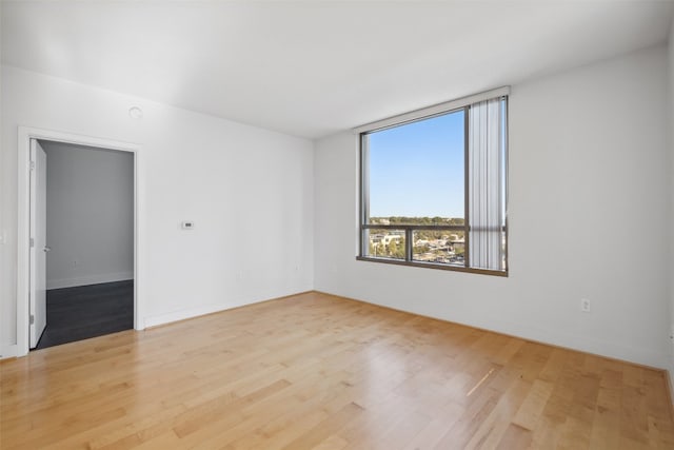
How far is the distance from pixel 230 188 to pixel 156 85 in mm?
1566

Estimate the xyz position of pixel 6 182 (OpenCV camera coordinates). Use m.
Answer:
(-3.04, -0.39, 2.88)

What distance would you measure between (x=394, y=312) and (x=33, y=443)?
357cm

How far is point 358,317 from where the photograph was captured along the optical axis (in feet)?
13.4

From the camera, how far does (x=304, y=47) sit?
2633mm

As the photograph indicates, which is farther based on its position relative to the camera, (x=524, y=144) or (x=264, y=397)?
(x=524, y=144)

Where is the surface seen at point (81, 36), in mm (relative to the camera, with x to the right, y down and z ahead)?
(-2001, -1477, 2449)

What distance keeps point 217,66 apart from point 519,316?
394 cm

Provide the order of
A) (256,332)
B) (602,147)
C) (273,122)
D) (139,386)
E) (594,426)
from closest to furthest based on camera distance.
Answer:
(594,426)
(139,386)
(602,147)
(256,332)
(273,122)

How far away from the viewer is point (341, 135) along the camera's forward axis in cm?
519

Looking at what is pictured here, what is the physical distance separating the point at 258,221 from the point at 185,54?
2.59m

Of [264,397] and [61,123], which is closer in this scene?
[264,397]

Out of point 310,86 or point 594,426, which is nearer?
point 594,426

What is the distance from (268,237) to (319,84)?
100 inches

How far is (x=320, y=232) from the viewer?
18.3ft

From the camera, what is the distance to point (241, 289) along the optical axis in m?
4.64

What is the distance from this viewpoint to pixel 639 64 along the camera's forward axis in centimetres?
268

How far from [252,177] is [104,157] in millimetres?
3823

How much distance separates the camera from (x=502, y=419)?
6.37 ft

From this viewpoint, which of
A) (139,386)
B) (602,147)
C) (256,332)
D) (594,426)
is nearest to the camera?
(594,426)

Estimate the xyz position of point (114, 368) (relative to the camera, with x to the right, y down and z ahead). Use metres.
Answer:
(-1.90, 1.22, 2.67)

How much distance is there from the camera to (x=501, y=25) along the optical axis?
2332 millimetres

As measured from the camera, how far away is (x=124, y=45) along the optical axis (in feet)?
8.46
